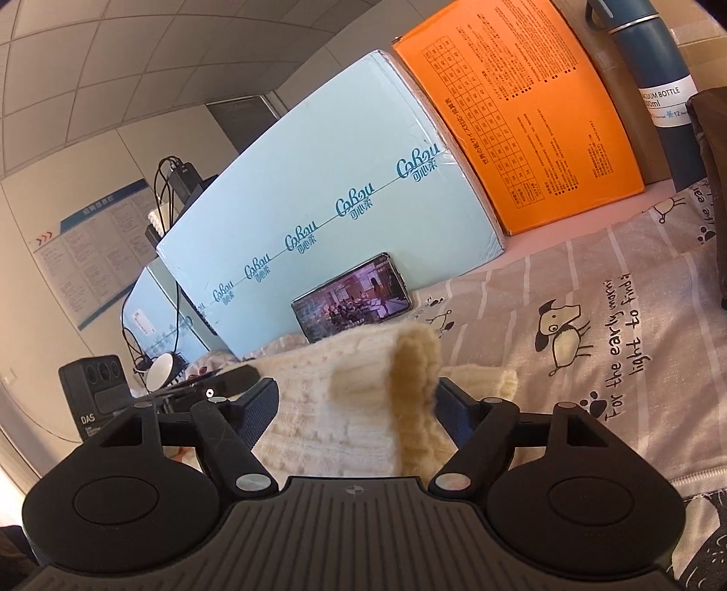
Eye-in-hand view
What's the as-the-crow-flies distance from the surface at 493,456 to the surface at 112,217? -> Close to 2.794 metres.
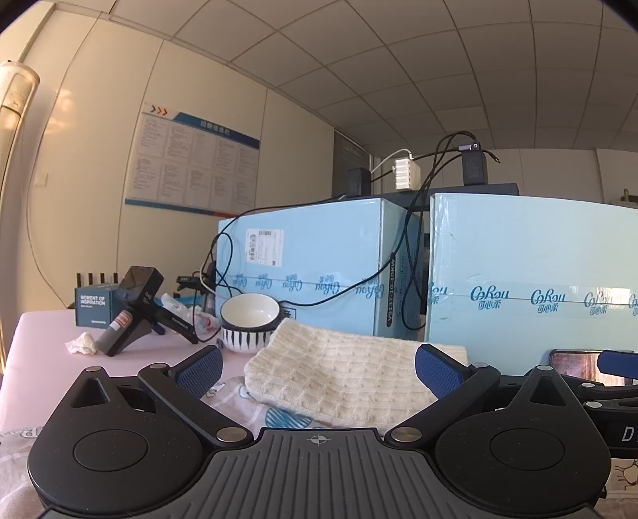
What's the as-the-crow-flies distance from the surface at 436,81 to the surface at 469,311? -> Close to 2.670 metres.
